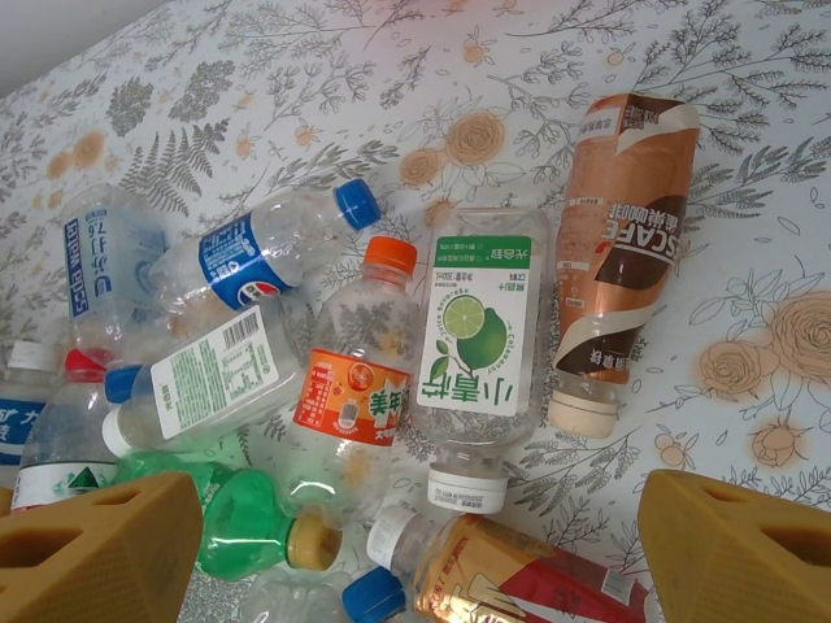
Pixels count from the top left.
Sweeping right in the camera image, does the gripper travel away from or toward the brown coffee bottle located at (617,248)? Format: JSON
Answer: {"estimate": "toward"}
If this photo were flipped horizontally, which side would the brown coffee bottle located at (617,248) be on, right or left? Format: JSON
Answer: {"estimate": "left"}
